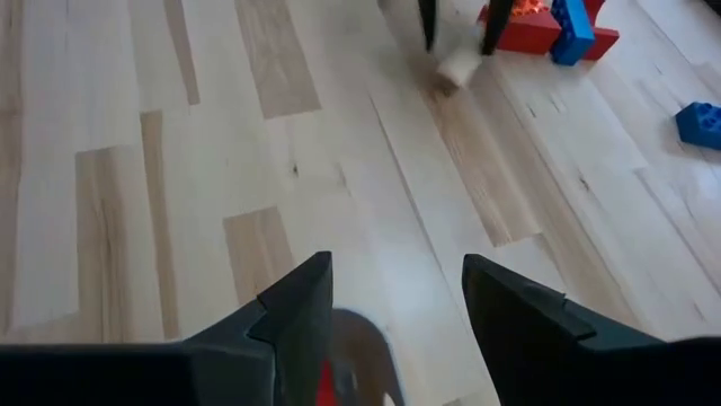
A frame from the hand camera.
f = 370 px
In the gripper's camera frame, the direction toward the red block near (532, 32) is up.
The gripper is lined up with the blue block near (700, 117) once it moves 28.5 cm to the right and 1.3 cm up.
The side of the gripper that the red block near (532, 32) is on is the right.
Measured from the camera, the red block near (532, 32) is 33.7 cm away.
